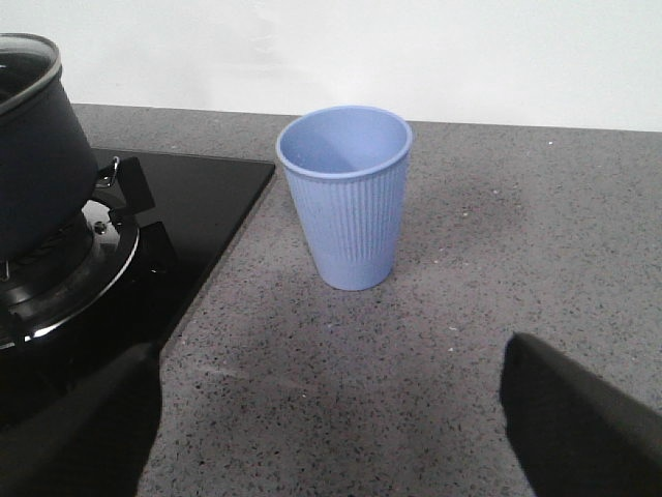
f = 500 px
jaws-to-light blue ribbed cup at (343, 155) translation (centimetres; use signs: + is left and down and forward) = (-1, +0, +25)
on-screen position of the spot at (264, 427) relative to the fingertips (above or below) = below
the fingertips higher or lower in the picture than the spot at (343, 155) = lower
